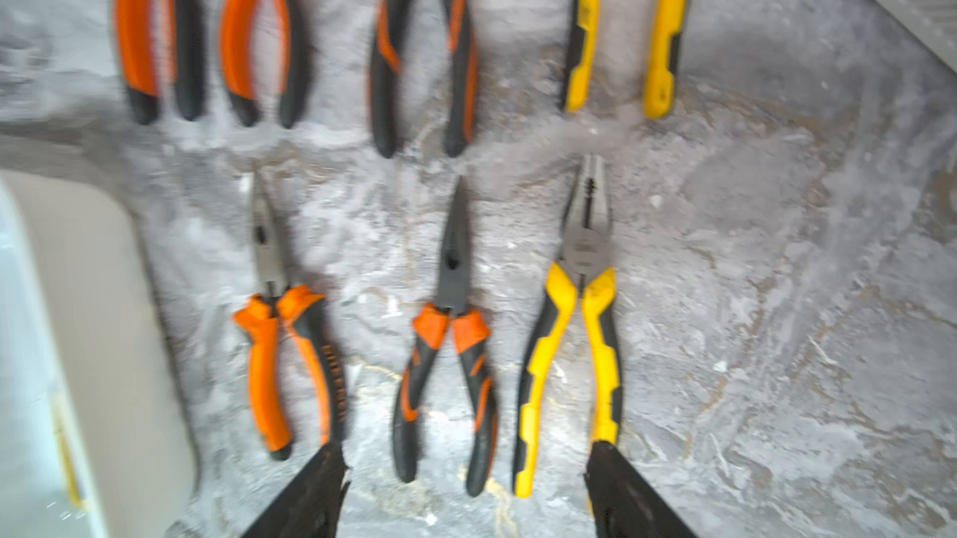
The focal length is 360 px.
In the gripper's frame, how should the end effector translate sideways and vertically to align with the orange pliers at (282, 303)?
left: 11.0 centimetres, then down: 2.4 centimetres
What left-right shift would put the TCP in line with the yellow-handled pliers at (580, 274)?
right: 5.4 centimetres
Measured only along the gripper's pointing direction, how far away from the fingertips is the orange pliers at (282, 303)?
approx. 11.0 centimetres
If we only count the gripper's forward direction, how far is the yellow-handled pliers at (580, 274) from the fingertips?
approx. 9.8 centimetres
